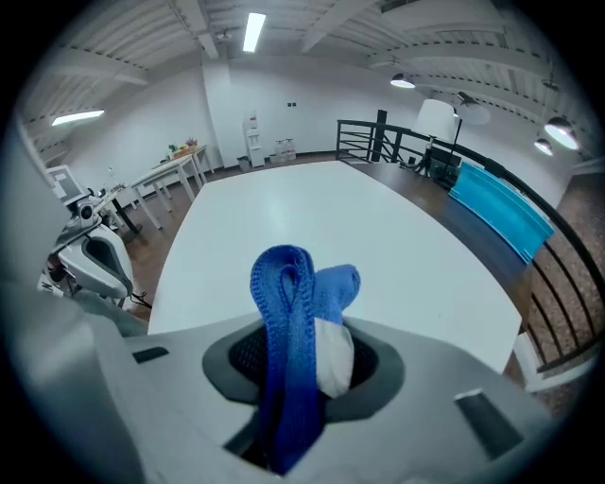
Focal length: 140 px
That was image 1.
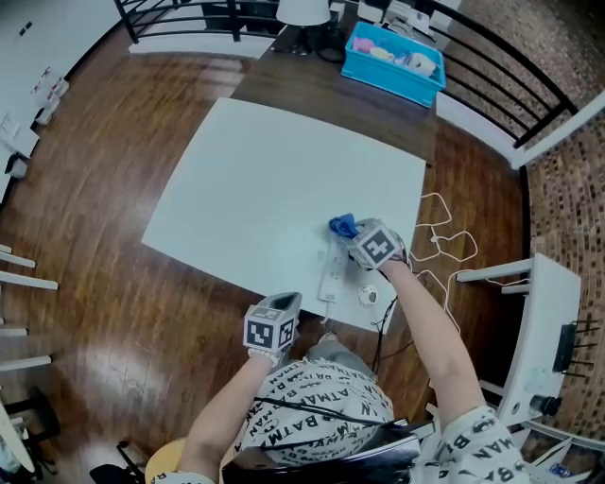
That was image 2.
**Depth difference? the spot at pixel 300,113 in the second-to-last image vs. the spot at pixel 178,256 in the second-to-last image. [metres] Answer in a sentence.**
The spot at pixel 300,113 in the second-to-last image is farther by 2.76 m.

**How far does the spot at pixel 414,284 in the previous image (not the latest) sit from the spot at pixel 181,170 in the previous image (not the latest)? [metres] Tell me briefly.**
Straight line: 2.26 m.

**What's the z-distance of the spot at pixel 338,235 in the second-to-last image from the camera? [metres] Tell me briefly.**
Maybe 0.24 m.

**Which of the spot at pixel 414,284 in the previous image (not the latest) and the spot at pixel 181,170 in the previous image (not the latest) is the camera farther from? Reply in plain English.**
Probably the spot at pixel 181,170 in the previous image (not the latest).

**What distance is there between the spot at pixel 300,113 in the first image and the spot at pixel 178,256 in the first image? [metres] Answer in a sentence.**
I'd say 4.34 m.

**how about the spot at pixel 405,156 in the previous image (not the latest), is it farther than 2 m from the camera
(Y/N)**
Y

